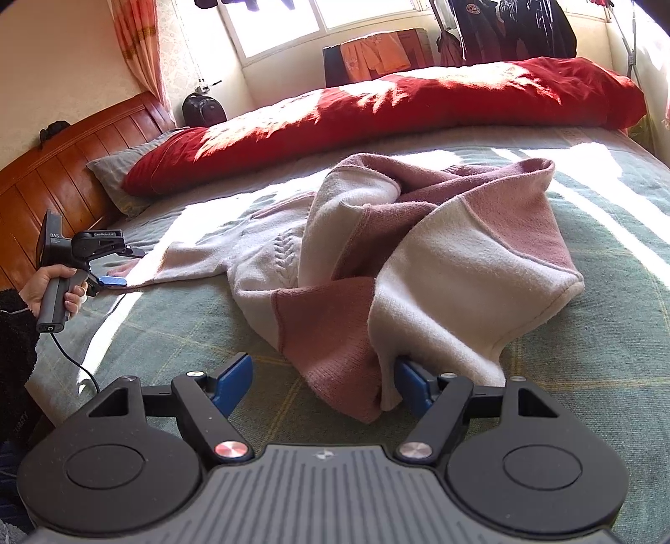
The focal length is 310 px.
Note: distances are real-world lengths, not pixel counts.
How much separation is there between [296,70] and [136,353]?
2608 mm

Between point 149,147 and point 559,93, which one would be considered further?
point 149,147

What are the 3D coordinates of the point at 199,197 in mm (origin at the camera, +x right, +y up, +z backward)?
(-369, 269, -847)

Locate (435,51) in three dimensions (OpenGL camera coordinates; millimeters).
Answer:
(699, 1497, -1459)

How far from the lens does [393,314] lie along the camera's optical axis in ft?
0.453

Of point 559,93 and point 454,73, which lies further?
point 454,73

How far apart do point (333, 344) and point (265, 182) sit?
2.037 ft

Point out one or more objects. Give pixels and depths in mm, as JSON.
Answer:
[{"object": "bunched pink-and-white sweater", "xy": [419, 268], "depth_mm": 198}]

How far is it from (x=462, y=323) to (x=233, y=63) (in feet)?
9.621

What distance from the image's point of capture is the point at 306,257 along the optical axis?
0.842ft

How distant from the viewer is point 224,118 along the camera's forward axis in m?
1.856

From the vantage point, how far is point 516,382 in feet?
0.259

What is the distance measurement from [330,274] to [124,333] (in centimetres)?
33.3

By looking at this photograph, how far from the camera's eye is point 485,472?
47mm

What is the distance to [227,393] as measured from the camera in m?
0.104

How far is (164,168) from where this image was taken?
3.289ft

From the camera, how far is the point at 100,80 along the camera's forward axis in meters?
1.069

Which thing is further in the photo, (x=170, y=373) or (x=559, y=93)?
(x=559, y=93)
